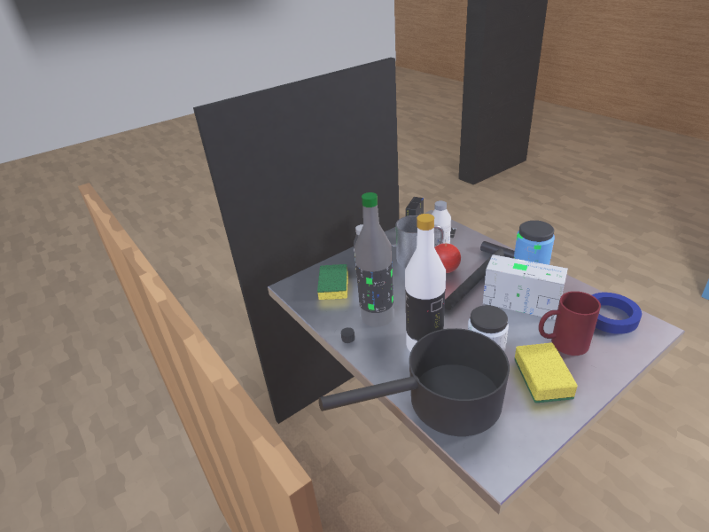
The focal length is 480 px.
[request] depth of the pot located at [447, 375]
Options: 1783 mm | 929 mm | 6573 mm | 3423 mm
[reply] 929 mm
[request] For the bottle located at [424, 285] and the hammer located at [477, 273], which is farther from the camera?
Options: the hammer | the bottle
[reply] the hammer
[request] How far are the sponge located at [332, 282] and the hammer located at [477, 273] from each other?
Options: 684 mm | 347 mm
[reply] 347 mm
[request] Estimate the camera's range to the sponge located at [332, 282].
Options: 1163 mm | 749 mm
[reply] 1163 mm
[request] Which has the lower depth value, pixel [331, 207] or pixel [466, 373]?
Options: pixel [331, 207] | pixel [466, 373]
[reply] pixel [466, 373]
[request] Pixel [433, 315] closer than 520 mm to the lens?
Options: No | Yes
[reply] No
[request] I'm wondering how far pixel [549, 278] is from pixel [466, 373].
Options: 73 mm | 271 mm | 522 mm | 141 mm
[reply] 271 mm
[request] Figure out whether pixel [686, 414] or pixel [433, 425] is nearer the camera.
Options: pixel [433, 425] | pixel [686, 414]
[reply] pixel [433, 425]
